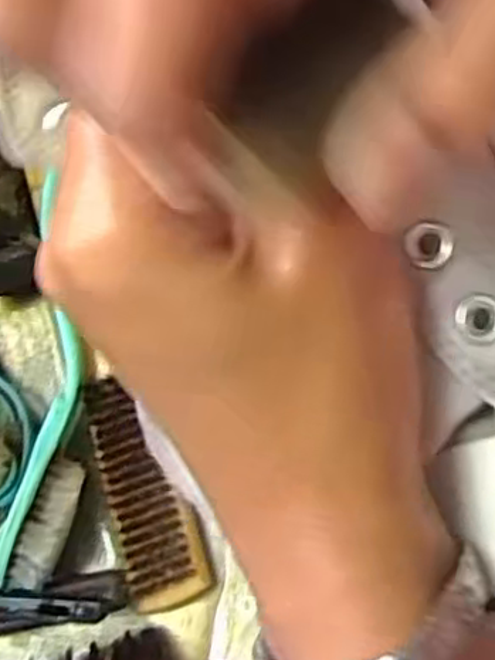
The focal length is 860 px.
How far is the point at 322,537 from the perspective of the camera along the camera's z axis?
0.184m

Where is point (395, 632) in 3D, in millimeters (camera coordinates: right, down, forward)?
(29, 57, 178)

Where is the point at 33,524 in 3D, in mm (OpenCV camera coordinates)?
(-84, 75, 377)

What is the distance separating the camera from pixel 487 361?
0.198m

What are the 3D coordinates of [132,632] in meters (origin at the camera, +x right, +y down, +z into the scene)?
(-0.045, 0.120, 0.387)

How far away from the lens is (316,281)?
6.83 inches

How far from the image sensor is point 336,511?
18.3 cm

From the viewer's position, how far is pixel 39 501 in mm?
379

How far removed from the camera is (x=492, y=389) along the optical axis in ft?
0.649

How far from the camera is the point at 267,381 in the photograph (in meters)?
0.176

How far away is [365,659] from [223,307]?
73 millimetres

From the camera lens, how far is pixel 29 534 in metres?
0.375

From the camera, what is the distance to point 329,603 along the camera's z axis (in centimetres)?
18.2
